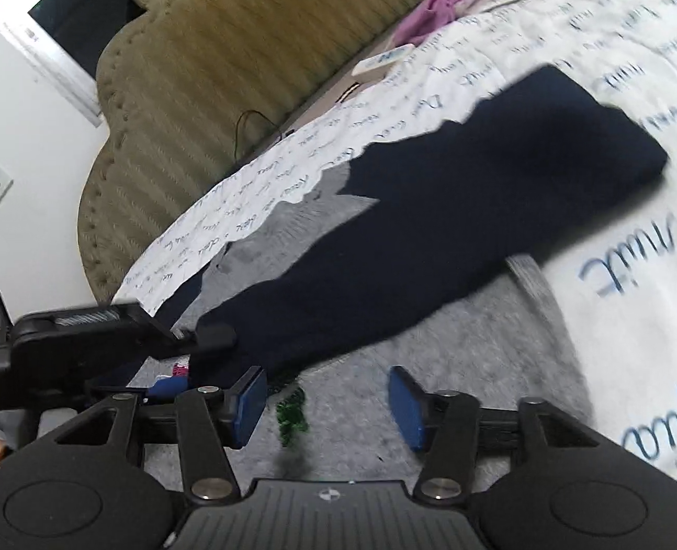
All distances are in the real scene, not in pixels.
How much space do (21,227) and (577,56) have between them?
126.5cm

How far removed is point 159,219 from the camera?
1005 millimetres

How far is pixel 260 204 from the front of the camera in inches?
19.55

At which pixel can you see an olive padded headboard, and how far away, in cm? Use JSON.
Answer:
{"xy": [255, 48], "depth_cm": 103.3}

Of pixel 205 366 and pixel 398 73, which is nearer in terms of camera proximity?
pixel 205 366

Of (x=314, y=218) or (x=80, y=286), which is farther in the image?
(x=80, y=286)

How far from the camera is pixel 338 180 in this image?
0.360m

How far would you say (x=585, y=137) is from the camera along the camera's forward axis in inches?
6.57

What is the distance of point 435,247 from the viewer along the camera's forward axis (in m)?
0.198

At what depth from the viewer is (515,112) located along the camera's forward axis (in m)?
0.211

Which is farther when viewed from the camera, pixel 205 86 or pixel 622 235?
pixel 205 86

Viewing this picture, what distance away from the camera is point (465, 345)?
0.515 feet

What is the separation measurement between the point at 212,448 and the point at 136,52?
1182mm

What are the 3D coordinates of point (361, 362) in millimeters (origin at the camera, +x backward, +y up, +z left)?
(-187, -43, -11)

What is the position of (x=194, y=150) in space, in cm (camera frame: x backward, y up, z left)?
(-101.7, 35.8, 40.8)

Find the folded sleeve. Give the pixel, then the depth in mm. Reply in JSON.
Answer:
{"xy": [464, 195], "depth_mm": 213}

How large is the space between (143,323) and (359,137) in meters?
0.321

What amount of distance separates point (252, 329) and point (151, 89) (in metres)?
0.992

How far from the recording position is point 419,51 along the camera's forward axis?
494 millimetres
